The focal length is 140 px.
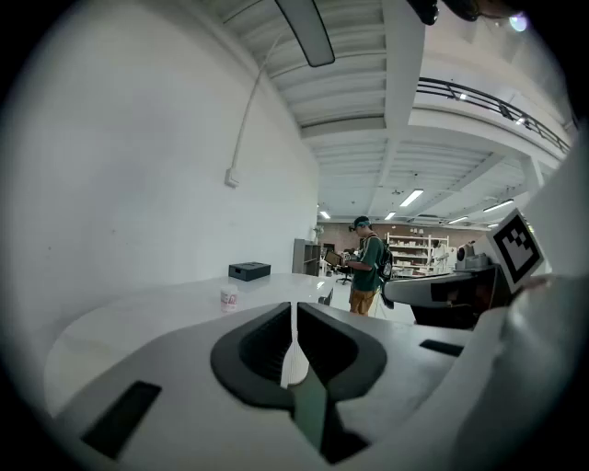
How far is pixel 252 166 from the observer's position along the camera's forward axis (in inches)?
36.46

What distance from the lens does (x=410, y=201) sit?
2809mm

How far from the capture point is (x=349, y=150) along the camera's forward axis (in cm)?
214.3

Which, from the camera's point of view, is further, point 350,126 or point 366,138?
point 366,138

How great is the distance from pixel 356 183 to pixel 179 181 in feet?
11.705

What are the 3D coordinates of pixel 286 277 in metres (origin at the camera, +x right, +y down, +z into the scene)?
(-0.045, 0.281, 0.905)

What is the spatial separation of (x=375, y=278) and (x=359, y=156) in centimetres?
223.1

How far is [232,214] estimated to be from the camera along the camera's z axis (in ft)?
2.617

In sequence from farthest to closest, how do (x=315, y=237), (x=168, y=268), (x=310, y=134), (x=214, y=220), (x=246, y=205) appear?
(x=315, y=237)
(x=310, y=134)
(x=246, y=205)
(x=214, y=220)
(x=168, y=268)

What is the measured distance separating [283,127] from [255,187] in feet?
2.970

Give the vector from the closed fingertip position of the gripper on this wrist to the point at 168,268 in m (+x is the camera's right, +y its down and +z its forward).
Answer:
(-0.539, 0.087, 0.358)

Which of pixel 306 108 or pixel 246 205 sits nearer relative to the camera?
pixel 246 205

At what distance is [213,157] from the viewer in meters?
0.636

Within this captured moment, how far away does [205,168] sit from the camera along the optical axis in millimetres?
603

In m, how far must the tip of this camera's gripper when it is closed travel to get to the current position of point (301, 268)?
1.512

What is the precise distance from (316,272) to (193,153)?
6.635 feet

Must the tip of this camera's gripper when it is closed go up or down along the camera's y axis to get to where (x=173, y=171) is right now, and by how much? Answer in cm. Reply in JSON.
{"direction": "up", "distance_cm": 33.0}

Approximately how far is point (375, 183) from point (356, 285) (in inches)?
114.09

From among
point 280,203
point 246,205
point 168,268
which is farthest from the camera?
point 280,203

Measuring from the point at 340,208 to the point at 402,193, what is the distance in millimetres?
1829

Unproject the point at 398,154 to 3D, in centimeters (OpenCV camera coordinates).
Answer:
(182.9, -142.7, 188.5)

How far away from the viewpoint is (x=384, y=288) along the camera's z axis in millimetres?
147

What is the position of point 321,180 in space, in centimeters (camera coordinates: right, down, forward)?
(71.5, -138.9, 334.6)

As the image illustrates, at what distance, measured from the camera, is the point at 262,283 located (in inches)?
28.40

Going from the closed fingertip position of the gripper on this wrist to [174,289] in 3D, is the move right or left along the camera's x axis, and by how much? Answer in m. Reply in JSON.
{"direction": "left", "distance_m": 0.495}

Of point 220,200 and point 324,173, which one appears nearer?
point 220,200

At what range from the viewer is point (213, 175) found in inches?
25.68
